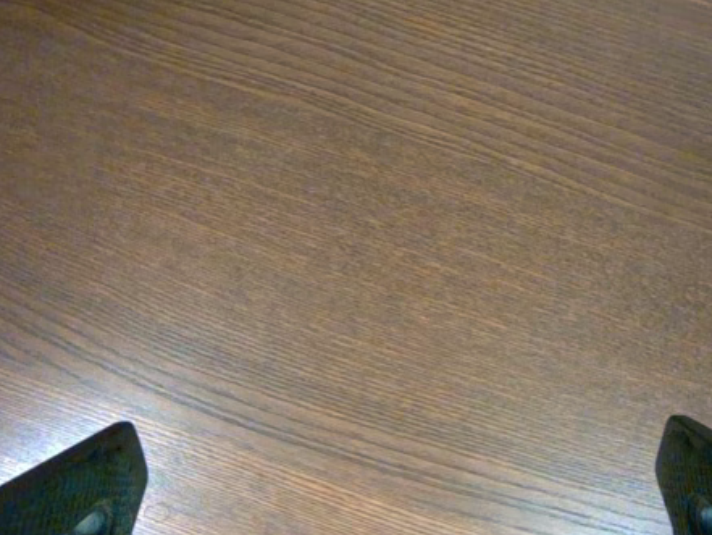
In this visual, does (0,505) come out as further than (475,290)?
No

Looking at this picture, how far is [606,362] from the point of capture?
0.807ft

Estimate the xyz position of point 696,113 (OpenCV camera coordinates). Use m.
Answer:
(0.165, -0.075, 0.237)

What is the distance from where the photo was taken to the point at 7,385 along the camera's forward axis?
29.4 centimetres

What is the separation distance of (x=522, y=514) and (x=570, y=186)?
0.164 meters

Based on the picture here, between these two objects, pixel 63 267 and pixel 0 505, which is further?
pixel 63 267

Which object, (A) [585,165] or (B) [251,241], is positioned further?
(B) [251,241]

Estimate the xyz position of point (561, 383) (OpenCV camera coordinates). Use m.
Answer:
(0.101, 0.057, 0.249)

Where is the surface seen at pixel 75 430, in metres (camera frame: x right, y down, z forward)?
(-0.146, 0.085, 0.288)

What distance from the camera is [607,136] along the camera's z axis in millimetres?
244

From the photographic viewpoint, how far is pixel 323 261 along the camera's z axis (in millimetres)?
267

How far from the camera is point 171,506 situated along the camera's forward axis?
0.281m

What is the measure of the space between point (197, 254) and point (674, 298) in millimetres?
238

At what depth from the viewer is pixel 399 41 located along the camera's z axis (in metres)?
0.259

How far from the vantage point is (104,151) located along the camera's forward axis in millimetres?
284

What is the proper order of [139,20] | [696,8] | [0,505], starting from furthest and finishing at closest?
[139,20] → [696,8] → [0,505]

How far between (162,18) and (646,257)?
273 millimetres

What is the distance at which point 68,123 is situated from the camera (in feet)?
0.939

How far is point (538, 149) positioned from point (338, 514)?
0.209 m

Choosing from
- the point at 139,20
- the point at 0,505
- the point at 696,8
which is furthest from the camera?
the point at 139,20

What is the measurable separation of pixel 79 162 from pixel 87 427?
0.454 feet

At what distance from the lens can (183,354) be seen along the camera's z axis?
0.279 meters

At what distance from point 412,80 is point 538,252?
4.17 inches
